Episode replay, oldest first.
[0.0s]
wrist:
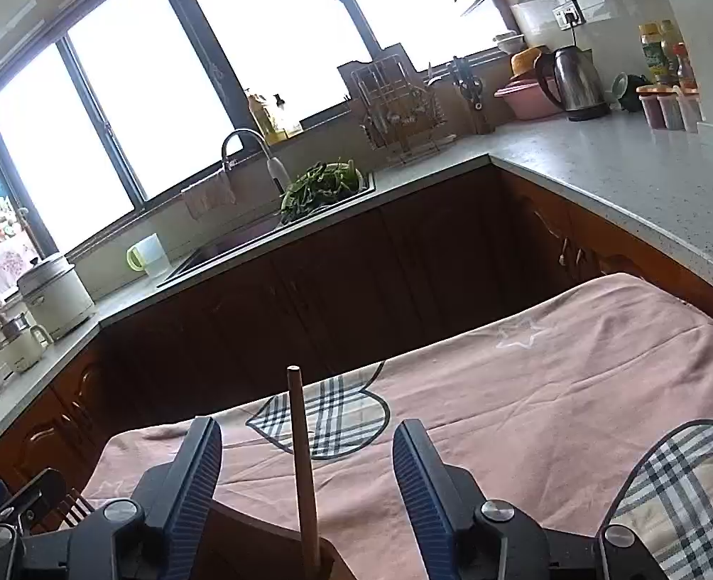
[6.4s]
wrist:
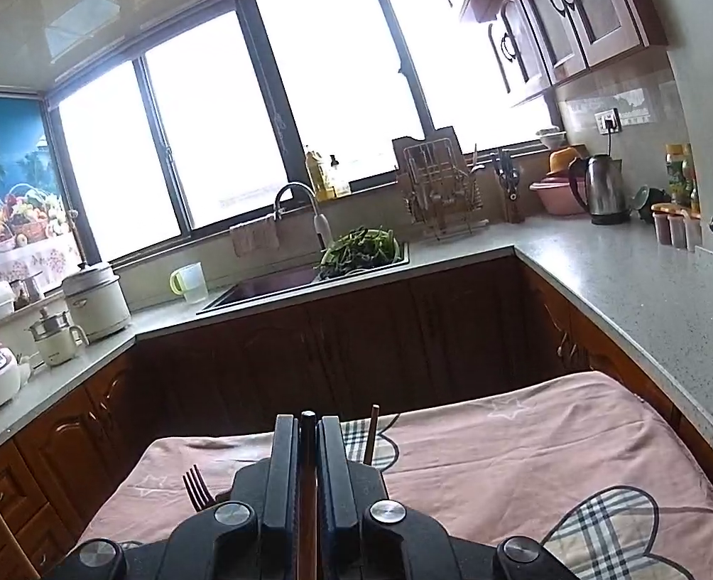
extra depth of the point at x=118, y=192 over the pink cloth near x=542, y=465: 69.3 inches
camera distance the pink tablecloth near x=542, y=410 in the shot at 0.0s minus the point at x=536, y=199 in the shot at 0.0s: -22.1 inches
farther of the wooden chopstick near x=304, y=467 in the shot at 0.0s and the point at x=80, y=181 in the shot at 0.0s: the point at x=80, y=181 in the shot at 0.0s
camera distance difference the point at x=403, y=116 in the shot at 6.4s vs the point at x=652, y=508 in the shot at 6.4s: 65.5 inches
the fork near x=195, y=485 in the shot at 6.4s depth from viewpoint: 13.1 inches
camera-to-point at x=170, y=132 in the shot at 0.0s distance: 74.4 inches
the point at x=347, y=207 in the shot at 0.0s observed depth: 48.9 inches
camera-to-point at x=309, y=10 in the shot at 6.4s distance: 74.4 inches
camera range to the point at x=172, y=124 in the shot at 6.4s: 83.0 inches
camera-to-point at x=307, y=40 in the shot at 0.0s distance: 68.1 inches
